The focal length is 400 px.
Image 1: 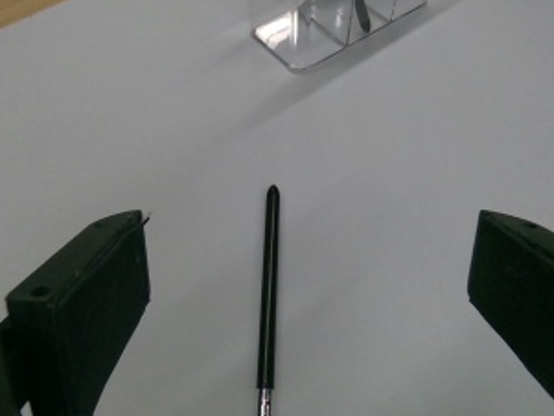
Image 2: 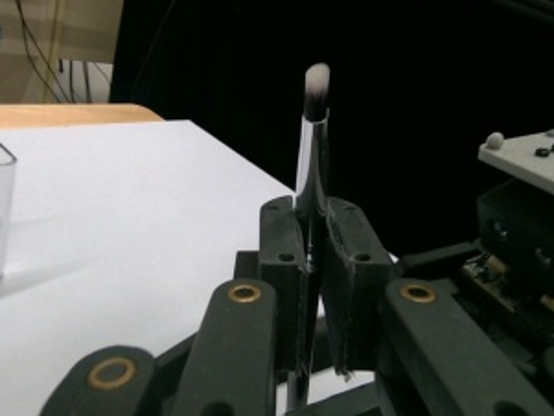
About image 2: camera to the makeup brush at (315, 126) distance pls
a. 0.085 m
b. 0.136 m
a
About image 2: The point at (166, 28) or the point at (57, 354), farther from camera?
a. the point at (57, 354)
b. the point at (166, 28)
b
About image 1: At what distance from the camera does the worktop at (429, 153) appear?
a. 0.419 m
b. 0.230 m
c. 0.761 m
b
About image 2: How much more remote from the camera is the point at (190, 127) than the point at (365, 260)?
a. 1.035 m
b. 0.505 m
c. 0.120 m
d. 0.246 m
b
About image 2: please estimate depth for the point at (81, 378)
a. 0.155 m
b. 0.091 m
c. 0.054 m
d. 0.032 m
c
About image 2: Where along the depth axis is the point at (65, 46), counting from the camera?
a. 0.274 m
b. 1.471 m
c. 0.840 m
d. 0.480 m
b
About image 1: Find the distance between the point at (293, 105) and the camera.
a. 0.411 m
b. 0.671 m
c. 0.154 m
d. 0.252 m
d
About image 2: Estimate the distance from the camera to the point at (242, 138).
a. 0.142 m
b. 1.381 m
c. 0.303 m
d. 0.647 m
b
